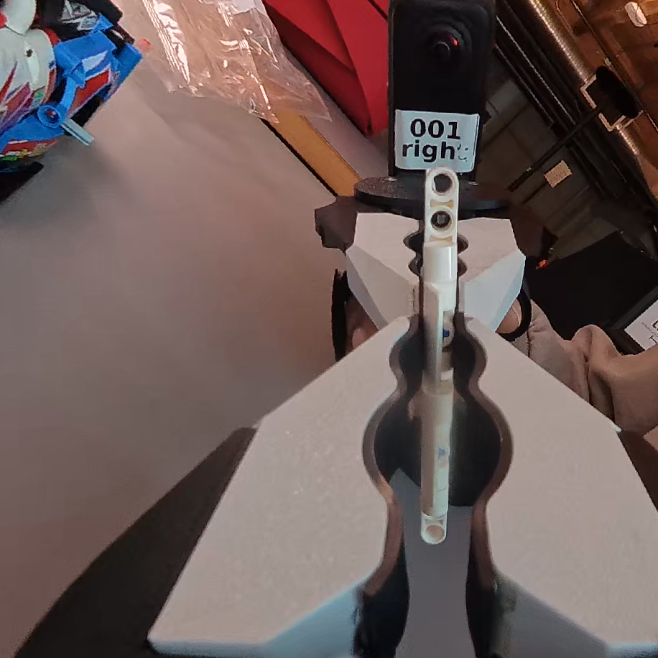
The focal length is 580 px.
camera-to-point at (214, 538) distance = 7.8 centimetres.
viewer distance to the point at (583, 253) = 149.3 centimetres.
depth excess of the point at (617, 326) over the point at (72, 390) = 60.3 centimetres.
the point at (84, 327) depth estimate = 21.1 centimetres.
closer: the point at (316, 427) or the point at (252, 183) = The point at (316, 427).
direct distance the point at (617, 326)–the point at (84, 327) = 77.1 centimetres.
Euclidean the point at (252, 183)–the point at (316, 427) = 39.0 centimetres.
